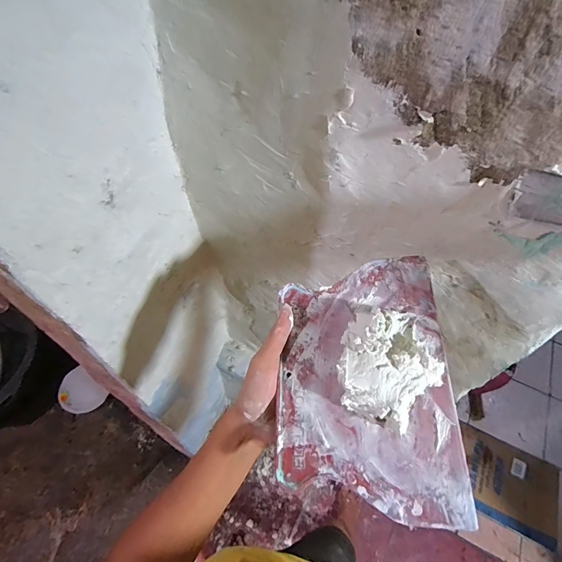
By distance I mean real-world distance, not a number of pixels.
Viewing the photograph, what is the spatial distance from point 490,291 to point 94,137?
0.422 m

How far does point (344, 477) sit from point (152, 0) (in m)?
0.430

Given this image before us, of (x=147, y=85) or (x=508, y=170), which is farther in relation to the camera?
(x=147, y=85)

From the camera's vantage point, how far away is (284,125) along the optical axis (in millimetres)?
334

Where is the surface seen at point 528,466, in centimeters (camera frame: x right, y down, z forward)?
(100.8, 75.5, 140.9)

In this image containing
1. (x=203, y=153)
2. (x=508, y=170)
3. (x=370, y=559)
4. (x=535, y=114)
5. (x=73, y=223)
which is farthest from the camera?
(x=370, y=559)

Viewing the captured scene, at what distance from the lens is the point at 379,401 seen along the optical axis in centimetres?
26.5

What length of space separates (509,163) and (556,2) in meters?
0.100

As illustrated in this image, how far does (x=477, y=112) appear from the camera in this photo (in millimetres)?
244

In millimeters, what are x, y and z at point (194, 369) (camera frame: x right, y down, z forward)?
(-179, 183, 717)

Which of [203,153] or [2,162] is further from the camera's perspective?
[203,153]

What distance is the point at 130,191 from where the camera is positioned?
37.6 centimetres

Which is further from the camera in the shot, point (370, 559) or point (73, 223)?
point (370, 559)

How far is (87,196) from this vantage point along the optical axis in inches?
12.84

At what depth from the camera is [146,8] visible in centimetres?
30.8

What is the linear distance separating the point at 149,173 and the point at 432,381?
0.360 meters

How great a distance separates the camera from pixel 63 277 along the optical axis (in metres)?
0.339

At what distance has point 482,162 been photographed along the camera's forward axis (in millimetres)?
269

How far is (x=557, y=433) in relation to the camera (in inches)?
61.31

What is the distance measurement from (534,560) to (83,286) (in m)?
1.643

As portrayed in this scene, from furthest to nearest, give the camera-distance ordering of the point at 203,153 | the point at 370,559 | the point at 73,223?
the point at 370,559, the point at 203,153, the point at 73,223

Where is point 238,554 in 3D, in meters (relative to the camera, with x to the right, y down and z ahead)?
(-0.060, 0.390, 0.493)

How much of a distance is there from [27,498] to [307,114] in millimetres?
1634
